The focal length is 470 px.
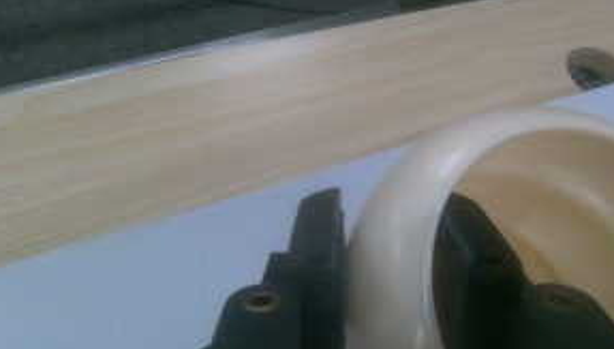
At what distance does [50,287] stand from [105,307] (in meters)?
0.022

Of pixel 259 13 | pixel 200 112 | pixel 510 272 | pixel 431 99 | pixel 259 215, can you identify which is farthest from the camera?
pixel 259 13

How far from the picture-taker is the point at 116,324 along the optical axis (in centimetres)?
17.1

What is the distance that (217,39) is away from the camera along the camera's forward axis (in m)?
1.189

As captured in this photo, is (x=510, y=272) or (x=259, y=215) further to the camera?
(x=259, y=215)

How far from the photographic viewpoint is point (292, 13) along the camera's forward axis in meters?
1.257

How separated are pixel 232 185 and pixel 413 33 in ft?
0.520

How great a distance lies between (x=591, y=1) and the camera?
33.9 centimetres

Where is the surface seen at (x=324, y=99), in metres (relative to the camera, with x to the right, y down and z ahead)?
(0.010, -0.042, 0.265)

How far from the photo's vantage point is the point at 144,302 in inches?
6.90

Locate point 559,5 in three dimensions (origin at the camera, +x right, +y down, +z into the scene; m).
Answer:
(0.185, -0.124, 0.333)

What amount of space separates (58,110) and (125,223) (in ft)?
0.241

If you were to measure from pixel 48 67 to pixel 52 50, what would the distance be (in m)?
0.052

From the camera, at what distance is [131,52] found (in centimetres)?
114.5

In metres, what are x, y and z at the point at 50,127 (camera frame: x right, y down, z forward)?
(-0.125, -0.023, 0.238)

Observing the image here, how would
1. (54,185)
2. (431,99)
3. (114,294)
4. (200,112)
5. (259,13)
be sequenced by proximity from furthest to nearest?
(259,13)
(431,99)
(200,112)
(54,185)
(114,294)

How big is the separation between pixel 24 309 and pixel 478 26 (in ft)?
0.974

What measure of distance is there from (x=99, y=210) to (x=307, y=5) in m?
1.163

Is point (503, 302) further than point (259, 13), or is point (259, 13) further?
point (259, 13)

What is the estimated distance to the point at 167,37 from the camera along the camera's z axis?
3.872 feet

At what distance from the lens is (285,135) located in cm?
25.0

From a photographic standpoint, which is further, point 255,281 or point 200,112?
point 200,112

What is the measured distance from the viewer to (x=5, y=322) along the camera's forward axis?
168 mm
